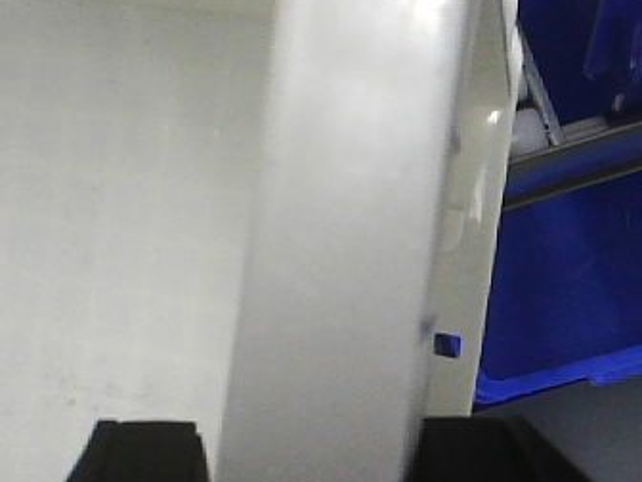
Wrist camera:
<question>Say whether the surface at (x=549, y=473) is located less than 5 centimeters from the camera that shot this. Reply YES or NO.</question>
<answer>NO.</answer>
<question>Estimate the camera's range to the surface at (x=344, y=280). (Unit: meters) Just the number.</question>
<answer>0.080</answer>
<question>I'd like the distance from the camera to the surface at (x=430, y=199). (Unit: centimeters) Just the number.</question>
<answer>8.0</answer>
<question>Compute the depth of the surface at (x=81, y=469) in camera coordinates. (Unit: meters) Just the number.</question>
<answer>0.097</answer>
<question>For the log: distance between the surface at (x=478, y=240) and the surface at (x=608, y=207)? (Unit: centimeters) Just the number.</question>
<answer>79.7</answer>
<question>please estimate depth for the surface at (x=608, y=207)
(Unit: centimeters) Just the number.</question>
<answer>95.2</answer>
